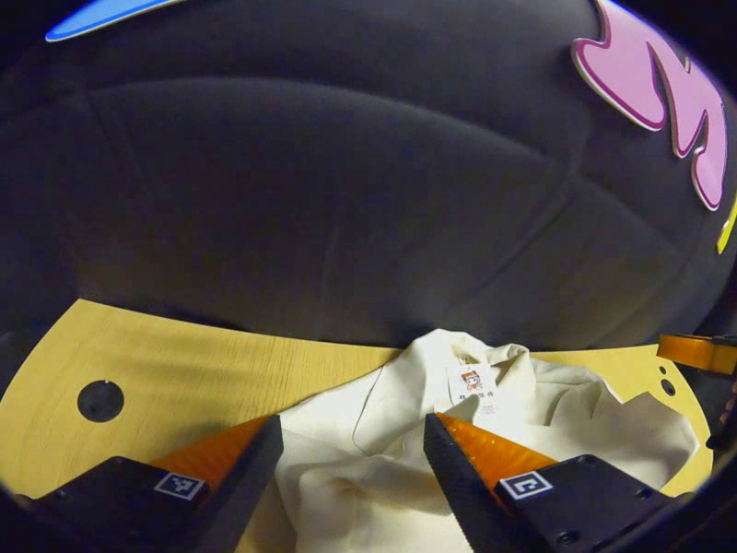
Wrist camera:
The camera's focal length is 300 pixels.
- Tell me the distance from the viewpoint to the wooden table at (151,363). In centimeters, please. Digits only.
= 23.0
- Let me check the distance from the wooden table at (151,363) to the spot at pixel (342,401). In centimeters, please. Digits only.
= 20.2
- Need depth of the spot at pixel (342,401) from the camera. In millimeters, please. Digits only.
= 241
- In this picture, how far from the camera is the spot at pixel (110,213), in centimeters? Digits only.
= 15.8
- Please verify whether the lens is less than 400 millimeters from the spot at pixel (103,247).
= Yes.
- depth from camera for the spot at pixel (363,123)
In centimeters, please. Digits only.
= 14.5
